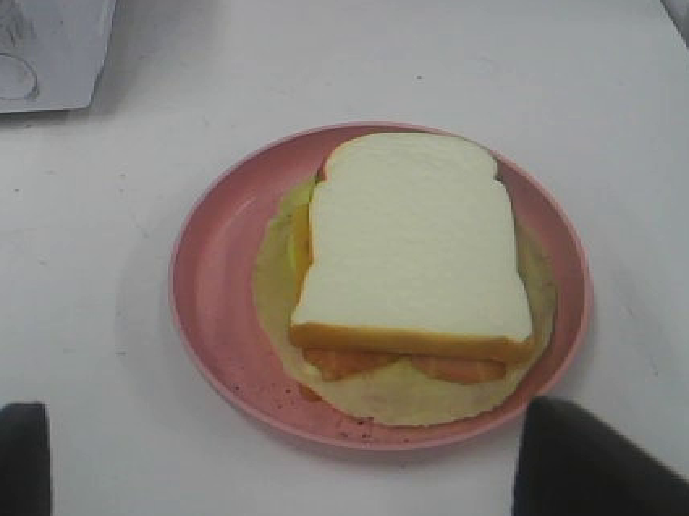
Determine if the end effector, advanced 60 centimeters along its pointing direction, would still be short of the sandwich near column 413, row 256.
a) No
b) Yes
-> a
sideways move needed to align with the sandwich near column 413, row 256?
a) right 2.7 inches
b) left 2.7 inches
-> a
